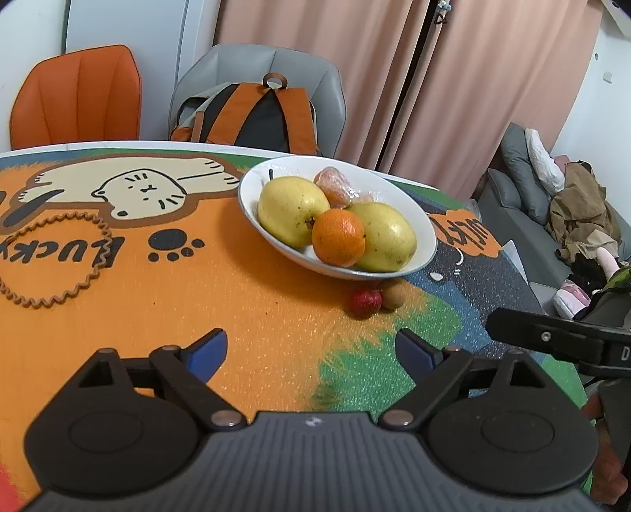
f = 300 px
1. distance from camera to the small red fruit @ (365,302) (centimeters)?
22.3 centimeters
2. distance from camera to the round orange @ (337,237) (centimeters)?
20.1 centimeters
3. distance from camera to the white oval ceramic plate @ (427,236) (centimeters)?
28.5 centimeters
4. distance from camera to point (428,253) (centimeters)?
25.8 centimeters
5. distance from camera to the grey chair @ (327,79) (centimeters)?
66.6 centimeters
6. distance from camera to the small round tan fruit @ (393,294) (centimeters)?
23.4 centimeters
